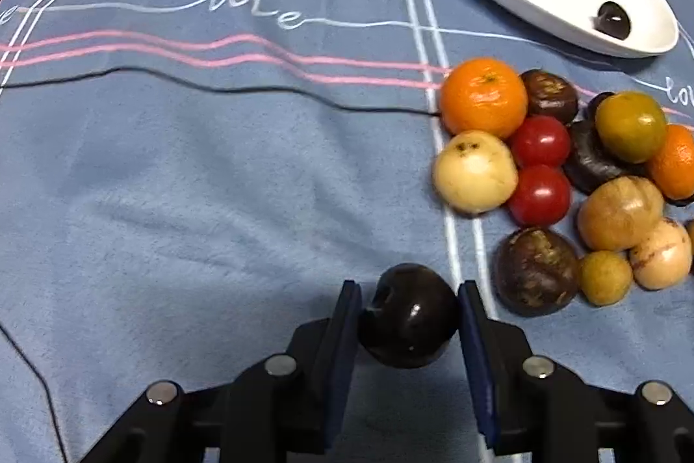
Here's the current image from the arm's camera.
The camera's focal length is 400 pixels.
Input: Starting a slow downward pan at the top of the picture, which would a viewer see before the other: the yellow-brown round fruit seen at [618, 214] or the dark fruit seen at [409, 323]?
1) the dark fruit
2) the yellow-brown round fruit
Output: 2
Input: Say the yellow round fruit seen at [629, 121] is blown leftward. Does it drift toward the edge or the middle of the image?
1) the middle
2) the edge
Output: 1
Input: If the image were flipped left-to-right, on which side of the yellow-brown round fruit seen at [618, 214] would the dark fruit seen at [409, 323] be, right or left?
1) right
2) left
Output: 1
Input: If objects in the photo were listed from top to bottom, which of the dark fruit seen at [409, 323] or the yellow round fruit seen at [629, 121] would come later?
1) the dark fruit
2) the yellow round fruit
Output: 1
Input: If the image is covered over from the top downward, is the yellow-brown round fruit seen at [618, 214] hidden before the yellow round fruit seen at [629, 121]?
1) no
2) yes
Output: 1
